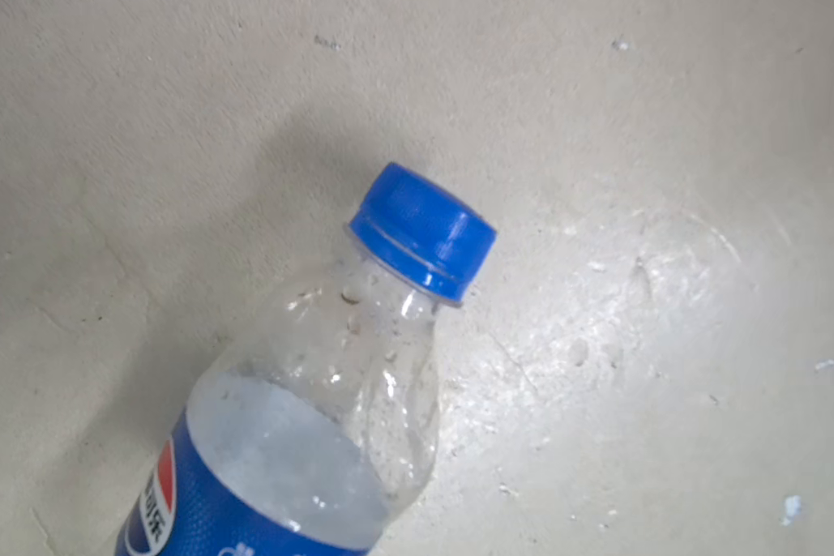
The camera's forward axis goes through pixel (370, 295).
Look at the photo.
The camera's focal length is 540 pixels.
Q1. Roughly where is the blue-labelled bottle relative to the camera, in centimetres? Use x right, y down, z forward for the axes and give x, y, z.
A1. (-0.9, 3.2, 11.1)

